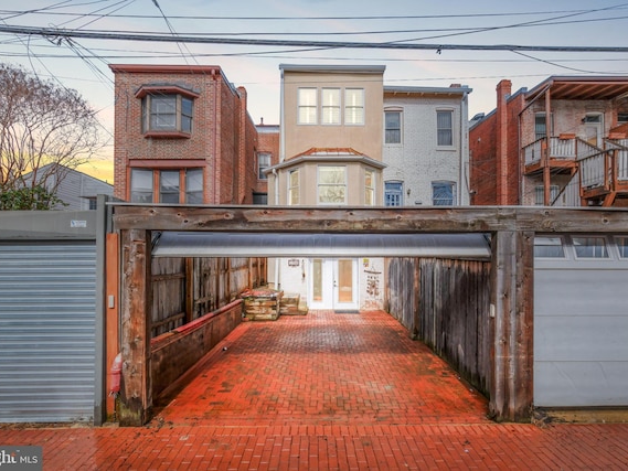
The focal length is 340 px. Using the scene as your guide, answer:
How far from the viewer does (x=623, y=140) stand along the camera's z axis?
13509 mm

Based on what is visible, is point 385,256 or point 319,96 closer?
point 385,256

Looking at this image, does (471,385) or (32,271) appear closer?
(32,271)

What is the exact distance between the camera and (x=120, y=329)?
17.2 ft

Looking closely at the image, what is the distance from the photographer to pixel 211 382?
22.4 feet

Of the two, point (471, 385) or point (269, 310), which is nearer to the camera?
point (471, 385)

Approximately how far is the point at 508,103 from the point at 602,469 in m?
16.1

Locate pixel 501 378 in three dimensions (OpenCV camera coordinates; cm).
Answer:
(291, 222, 516)

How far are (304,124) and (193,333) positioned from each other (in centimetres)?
998

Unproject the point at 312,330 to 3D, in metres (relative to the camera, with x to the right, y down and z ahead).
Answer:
(-0.03, 3.09, 10.96)

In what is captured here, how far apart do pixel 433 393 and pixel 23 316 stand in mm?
6950

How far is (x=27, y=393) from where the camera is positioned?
17.0 feet

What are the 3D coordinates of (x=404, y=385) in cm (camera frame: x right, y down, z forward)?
(177, 293, 654)

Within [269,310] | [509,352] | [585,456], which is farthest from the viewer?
[269,310]

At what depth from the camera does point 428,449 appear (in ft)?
14.6

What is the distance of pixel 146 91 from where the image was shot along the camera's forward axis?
43.2 feet

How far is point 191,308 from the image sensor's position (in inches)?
324

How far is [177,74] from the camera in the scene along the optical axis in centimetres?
1373

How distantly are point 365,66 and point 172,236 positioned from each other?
11997 millimetres

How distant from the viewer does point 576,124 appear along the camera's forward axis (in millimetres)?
14974

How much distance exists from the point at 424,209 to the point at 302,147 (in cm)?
992

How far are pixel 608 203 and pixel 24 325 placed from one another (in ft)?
50.7

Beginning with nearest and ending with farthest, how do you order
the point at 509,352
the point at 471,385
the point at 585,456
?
the point at 585,456 < the point at 509,352 < the point at 471,385
